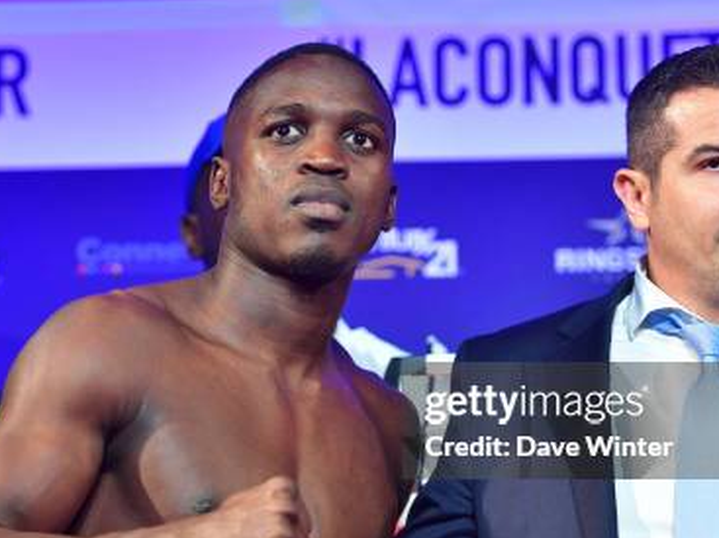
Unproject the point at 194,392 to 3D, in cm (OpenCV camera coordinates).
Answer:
(-23, 17, 247)

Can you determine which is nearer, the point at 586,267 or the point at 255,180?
the point at 255,180

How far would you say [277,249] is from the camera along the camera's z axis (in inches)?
101

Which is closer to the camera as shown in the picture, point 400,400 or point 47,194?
point 400,400

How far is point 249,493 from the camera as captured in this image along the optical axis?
2.21 meters

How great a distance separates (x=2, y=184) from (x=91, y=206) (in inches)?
8.1

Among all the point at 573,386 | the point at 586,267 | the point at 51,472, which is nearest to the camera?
the point at 51,472

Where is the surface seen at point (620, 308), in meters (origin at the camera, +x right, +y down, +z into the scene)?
(0.42, 0.06, 2.87)

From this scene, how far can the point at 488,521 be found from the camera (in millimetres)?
2628

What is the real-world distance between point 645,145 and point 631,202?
9 cm

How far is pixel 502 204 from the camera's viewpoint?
3922 mm

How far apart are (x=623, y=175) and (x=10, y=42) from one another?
169 centimetres

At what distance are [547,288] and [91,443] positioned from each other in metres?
1.77

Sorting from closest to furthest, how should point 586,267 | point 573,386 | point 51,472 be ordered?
point 51,472, point 573,386, point 586,267

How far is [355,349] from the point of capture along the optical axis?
12.7 feet

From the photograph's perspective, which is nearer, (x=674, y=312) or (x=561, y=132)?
(x=674, y=312)

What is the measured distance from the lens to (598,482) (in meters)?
2.61

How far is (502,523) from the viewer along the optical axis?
2617 millimetres

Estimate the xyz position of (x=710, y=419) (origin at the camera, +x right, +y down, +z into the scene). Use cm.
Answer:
(52, 22, 265)

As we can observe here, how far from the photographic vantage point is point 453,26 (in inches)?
158

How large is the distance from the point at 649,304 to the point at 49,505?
1.03 meters

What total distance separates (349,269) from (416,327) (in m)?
1.30

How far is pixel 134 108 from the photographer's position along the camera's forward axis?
13.1 feet
